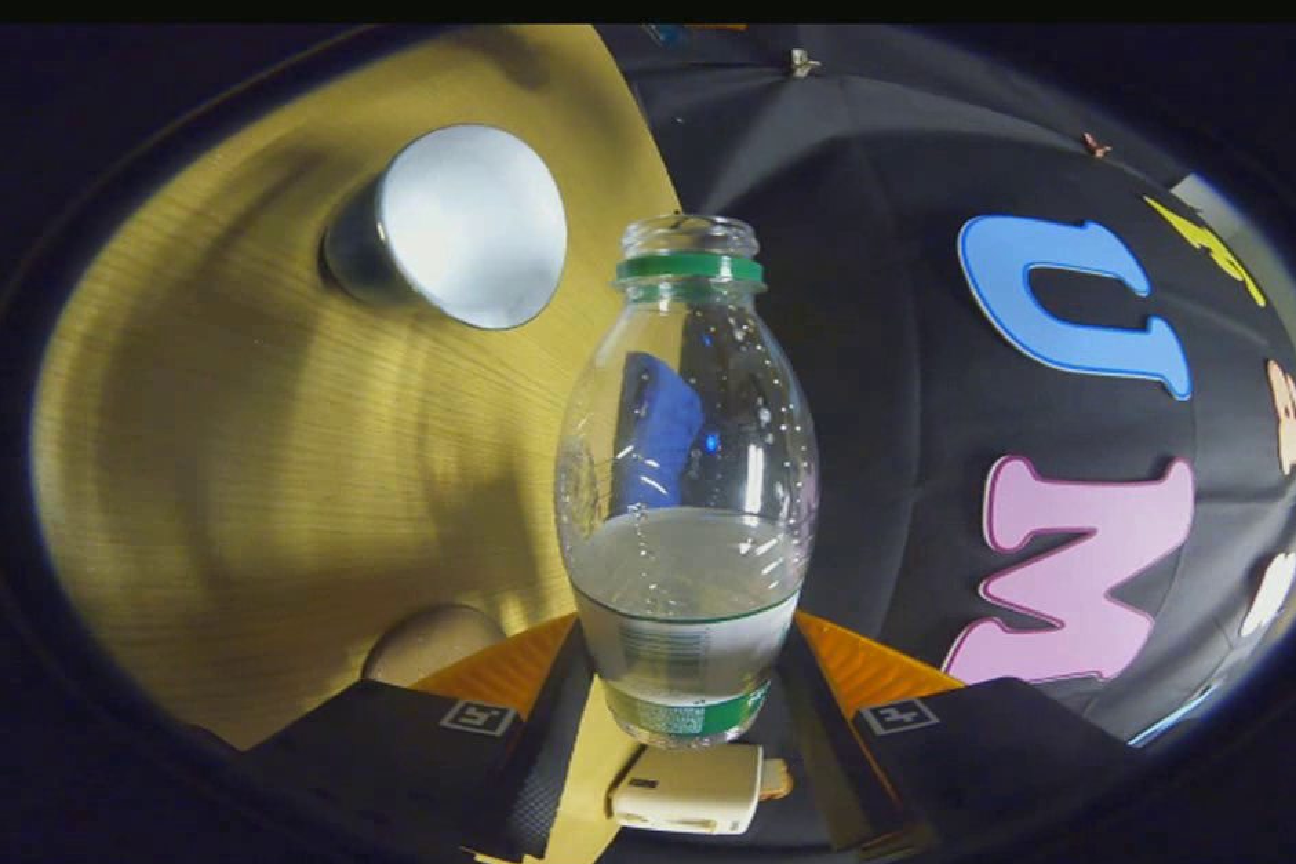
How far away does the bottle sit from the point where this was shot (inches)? Relative to the camera, the bottle sits at a depth of 3.6 inches.
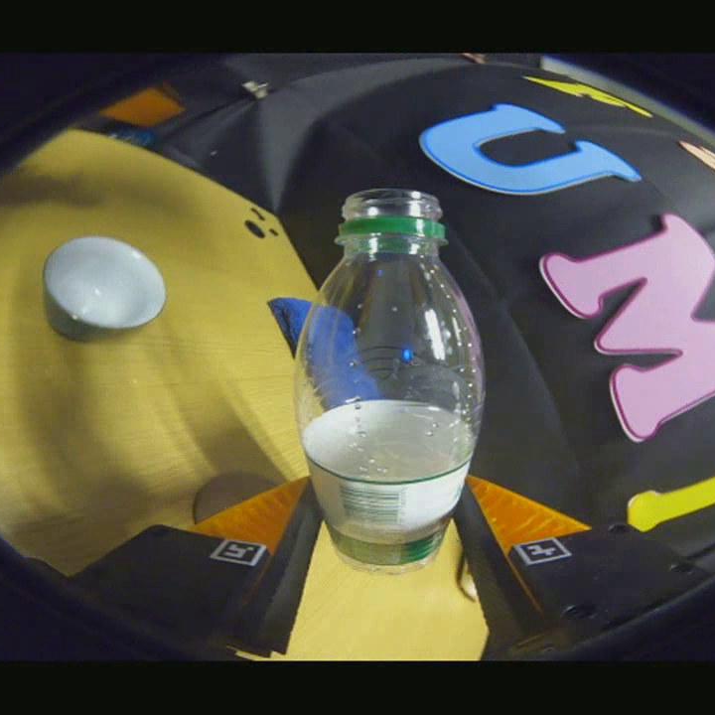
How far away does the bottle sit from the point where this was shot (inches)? Relative to the camera, the bottle sits at a depth of 3.5 inches.
